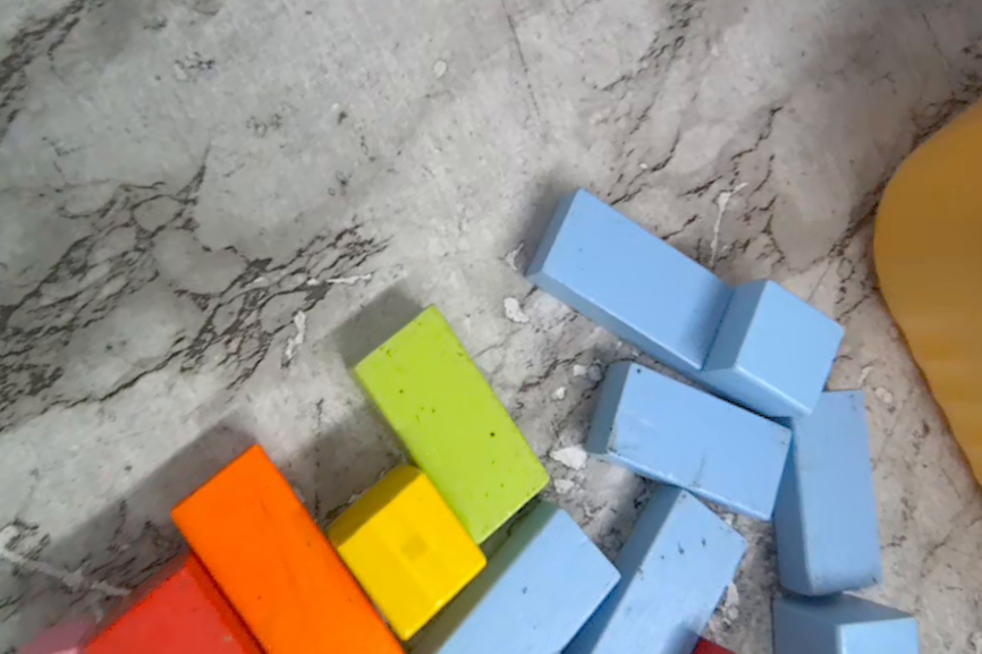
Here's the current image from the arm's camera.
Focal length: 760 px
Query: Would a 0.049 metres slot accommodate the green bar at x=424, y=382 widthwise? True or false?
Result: True
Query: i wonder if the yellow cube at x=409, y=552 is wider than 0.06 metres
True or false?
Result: False
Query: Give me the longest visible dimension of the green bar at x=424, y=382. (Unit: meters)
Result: 0.058
